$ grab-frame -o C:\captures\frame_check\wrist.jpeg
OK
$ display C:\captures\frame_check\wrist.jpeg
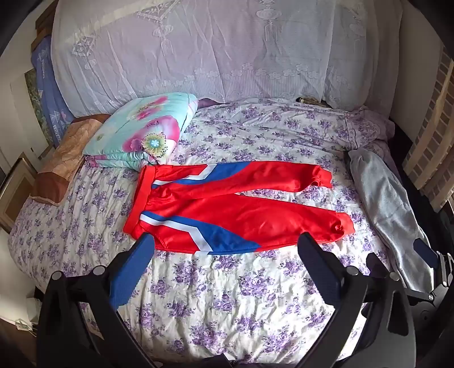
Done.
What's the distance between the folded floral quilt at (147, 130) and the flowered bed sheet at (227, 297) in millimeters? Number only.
554
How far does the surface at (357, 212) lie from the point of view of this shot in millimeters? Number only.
432
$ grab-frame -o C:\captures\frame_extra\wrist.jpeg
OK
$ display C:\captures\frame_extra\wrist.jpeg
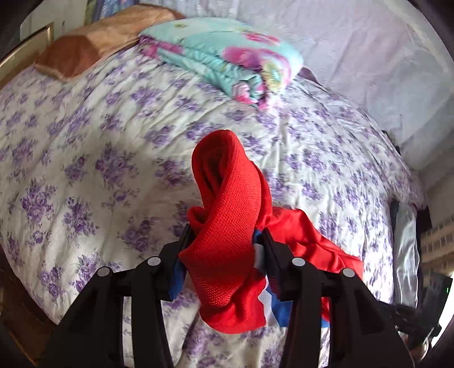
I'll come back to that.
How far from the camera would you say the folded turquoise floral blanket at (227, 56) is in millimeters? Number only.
316
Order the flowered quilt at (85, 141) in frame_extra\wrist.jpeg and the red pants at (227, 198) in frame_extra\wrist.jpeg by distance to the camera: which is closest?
red pants
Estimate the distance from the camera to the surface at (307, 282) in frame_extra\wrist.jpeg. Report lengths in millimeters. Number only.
60
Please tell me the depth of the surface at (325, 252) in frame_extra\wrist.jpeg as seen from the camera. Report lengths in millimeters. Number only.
235
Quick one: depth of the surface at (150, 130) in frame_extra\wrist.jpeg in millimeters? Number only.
248
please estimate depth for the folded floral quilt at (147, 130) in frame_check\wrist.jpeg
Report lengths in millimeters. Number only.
536
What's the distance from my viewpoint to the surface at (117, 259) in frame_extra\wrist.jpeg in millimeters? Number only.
157
